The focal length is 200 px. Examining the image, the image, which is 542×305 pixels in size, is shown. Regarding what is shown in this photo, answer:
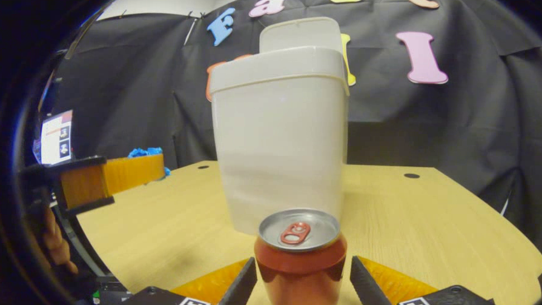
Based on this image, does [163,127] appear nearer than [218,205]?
No

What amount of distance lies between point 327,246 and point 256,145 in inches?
6.77

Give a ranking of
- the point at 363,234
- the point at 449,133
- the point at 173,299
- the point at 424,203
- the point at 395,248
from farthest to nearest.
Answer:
the point at 449,133, the point at 424,203, the point at 363,234, the point at 395,248, the point at 173,299

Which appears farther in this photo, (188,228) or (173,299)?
(188,228)

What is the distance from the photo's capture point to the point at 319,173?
227 millimetres

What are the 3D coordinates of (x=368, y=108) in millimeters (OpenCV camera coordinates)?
(354, -198, 639)

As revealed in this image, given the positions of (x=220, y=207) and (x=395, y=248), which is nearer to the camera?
(x=395, y=248)

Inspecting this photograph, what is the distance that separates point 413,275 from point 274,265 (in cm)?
17.5

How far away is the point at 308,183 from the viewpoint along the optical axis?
0.231m

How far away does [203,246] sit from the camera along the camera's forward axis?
246 mm

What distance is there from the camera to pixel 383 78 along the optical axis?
59.2 centimetres

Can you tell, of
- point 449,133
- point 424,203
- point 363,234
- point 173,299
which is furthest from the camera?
point 449,133

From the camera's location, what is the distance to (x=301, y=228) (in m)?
0.116

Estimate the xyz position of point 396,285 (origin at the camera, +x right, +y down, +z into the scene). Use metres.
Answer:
(0.068, 0.085, 0.066)

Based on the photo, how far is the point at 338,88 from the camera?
217 millimetres

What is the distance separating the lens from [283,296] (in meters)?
0.096

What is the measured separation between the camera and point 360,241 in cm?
22.2

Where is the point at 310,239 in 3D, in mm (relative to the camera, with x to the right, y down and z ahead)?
(23, 59, 103)

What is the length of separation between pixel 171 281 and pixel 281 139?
9.71 inches

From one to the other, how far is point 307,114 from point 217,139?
0.436ft

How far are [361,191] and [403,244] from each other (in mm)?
236

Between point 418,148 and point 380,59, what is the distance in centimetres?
42.9

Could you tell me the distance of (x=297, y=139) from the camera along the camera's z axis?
0.738 ft
